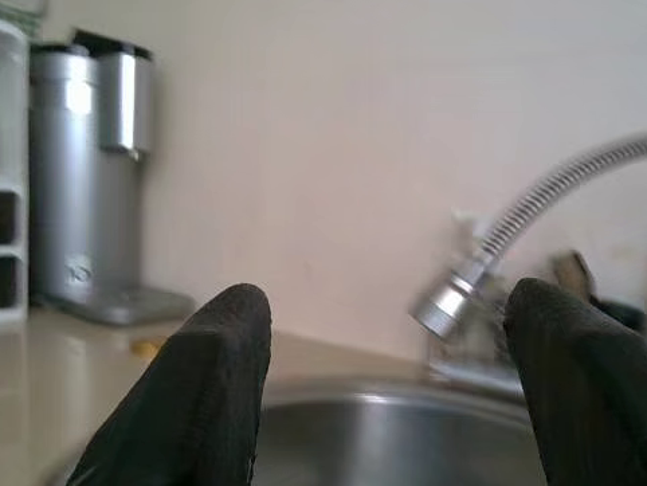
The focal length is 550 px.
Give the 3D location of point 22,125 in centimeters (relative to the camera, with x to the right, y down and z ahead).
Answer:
(-40.9, -15.9, 75.7)

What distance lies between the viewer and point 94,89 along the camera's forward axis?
0.81 m

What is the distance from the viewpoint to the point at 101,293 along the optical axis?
840 mm

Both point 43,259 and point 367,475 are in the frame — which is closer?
point 367,475

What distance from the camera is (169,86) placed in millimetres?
886

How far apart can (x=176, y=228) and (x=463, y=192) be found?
1.590 feet

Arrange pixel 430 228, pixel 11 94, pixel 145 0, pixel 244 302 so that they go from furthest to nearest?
1. pixel 145 0
2. pixel 11 94
3. pixel 430 228
4. pixel 244 302

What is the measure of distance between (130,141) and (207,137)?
0.11 m

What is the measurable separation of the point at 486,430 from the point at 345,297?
271mm

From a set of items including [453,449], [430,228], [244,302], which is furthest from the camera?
[430,228]

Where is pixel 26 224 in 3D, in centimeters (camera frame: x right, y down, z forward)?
(-41.7, -2.5, 77.5)

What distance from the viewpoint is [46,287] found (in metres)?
0.82

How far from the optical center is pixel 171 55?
882mm

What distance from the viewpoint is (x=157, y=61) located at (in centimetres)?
89.8

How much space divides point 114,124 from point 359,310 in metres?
0.45

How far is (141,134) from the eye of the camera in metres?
0.80

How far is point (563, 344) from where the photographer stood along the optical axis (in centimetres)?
7.6

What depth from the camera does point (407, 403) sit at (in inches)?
20.49

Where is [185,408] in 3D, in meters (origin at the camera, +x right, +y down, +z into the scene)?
(-0.016, 0.019, 0.062)

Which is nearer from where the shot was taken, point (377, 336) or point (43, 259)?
point (377, 336)

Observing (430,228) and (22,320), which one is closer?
(430,228)

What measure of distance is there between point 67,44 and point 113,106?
119 mm
